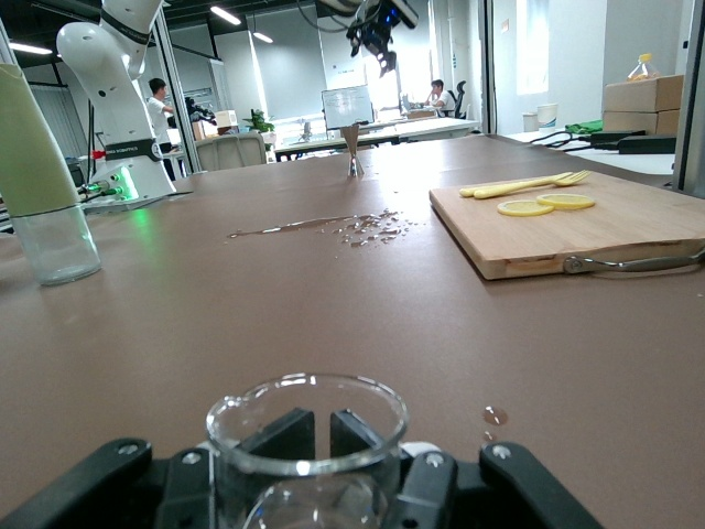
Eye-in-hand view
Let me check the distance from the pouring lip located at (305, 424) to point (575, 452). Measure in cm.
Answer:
approximately 11.1 cm
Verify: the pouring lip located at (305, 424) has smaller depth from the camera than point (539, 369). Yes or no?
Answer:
yes
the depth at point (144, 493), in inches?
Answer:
approximately 3.9 in
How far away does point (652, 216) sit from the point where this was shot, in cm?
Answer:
approximately 38.4 cm
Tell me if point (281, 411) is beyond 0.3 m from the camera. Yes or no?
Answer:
no
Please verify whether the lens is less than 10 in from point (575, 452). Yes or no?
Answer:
yes
